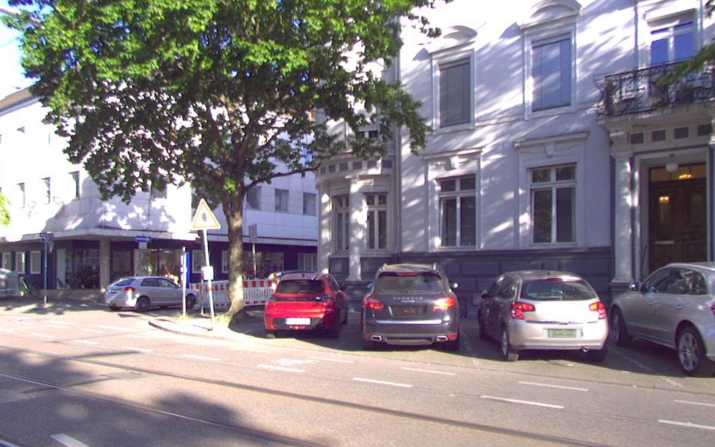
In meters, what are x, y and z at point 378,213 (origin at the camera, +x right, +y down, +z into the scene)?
(0.73, -0.33, 19.79)

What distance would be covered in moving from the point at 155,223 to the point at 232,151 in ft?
52.9

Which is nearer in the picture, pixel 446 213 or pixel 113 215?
pixel 446 213

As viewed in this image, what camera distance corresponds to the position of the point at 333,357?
1144 centimetres

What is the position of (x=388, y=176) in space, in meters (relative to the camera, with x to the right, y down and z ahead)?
(1.02, -1.52, 19.39)

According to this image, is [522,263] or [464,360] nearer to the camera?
[464,360]

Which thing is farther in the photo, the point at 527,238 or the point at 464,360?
the point at 527,238

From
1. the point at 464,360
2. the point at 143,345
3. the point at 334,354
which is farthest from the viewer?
the point at 143,345

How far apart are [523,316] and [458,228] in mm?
7891

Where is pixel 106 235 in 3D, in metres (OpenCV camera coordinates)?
(-12.66, 0.58, 28.16)

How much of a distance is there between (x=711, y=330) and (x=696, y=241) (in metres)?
8.36

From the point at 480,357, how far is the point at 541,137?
749 cm

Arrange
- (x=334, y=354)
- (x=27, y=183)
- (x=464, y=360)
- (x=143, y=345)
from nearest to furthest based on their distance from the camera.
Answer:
(x=464, y=360), (x=334, y=354), (x=143, y=345), (x=27, y=183)

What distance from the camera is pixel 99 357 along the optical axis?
35.9 ft

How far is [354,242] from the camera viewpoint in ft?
63.8

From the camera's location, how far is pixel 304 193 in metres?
38.6

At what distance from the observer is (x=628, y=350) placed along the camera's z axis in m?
11.1

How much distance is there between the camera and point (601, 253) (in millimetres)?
14839

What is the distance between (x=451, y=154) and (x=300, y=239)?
21864mm

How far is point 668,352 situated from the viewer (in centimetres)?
953

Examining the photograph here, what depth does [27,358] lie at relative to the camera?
34.8 feet

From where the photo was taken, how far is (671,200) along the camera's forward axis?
16.0 meters

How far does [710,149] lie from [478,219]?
585 cm
